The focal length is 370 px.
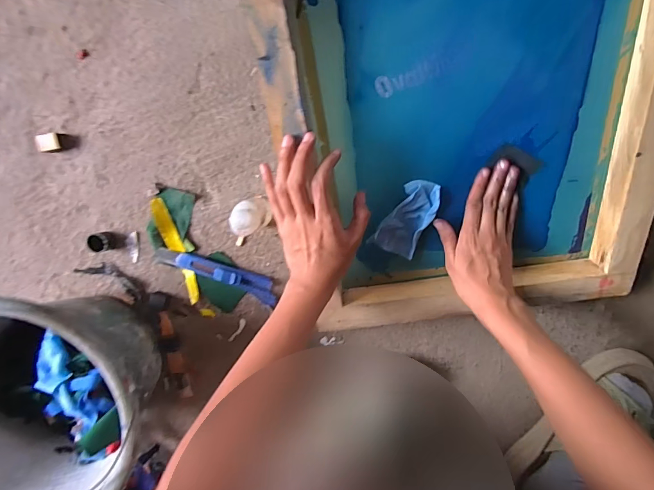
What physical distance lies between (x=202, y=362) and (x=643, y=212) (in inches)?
21.62

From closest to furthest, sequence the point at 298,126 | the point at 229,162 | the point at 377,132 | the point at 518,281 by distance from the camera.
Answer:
1. the point at 298,126
2. the point at 377,132
3. the point at 518,281
4. the point at 229,162

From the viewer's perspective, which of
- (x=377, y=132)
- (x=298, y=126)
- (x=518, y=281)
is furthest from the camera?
(x=518, y=281)

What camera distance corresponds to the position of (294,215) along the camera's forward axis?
0.362 metres

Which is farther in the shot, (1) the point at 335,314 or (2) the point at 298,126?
(1) the point at 335,314

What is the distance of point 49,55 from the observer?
47.6 cm

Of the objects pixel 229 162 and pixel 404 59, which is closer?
pixel 404 59

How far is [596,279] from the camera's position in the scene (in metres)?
0.408

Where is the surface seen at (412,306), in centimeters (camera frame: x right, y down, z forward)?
(10.4, 7.4, 44.1)

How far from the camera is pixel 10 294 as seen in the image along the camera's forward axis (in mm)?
527

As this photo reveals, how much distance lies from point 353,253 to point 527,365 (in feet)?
0.651

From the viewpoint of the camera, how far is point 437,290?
439 millimetres

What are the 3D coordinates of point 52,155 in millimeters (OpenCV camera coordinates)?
(-335, -110, 491)

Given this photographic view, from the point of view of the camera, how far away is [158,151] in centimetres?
47.7

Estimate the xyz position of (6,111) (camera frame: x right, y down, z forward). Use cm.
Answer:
(-38.6, -16.2, 48.9)

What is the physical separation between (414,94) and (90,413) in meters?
0.465

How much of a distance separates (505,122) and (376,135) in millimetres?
133

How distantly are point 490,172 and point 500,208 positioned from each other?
0.043 meters

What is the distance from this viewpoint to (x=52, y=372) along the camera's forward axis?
0.417 metres

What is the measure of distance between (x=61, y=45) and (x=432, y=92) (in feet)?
1.441

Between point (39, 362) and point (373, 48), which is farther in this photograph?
point (39, 362)

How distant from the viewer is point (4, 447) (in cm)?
48.1

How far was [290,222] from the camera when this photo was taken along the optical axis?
0.368 metres
